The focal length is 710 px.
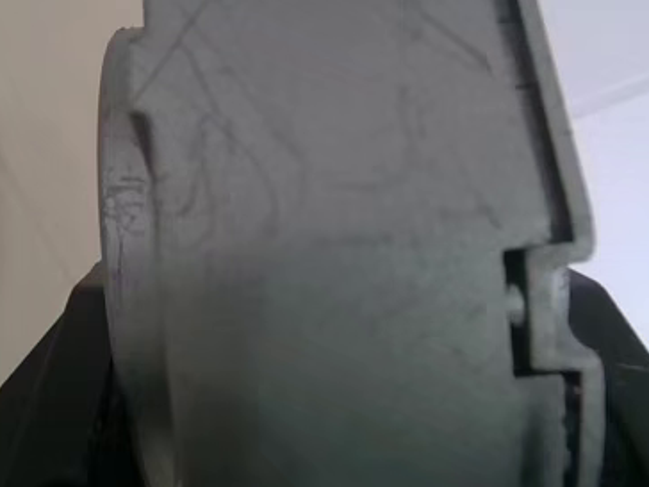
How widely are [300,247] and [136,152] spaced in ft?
0.058

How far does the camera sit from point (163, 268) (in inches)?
2.39

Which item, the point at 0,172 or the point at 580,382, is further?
the point at 0,172

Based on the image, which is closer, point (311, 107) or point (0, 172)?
point (311, 107)

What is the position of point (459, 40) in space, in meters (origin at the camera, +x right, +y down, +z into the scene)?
(0.013, -0.019, 0.066)

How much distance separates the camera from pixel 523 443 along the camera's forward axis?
63 millimetres

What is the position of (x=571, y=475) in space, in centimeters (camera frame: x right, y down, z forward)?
(2.2, 2.0, 6.5)

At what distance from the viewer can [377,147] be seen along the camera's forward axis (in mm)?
63

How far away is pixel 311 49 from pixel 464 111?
0.015m

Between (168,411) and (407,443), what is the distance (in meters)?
0.022

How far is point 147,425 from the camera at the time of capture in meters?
0.067

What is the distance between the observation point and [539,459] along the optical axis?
0.209 ft

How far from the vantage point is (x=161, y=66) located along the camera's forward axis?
6.4cm

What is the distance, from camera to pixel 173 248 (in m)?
0.060

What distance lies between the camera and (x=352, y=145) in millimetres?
63

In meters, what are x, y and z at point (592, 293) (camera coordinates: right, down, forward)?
(0.030, 0.006, 0.083)

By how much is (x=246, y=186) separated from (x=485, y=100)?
0.023m

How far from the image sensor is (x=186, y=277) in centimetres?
6.0
